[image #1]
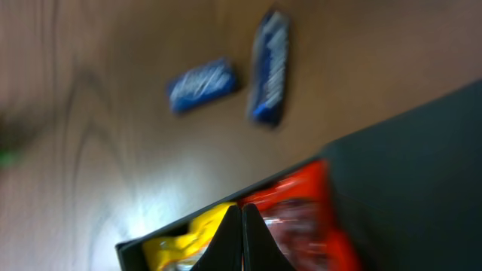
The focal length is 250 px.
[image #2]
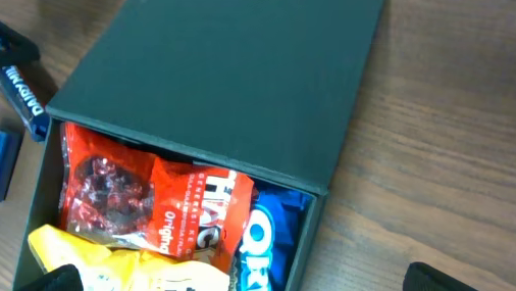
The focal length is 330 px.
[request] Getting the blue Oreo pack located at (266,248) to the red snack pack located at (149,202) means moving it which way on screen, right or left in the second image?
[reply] left
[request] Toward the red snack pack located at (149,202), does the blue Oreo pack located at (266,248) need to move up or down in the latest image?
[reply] up
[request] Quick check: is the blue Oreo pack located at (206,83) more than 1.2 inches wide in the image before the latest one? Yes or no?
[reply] Yes.
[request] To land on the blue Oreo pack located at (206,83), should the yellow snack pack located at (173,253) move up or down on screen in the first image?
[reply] up
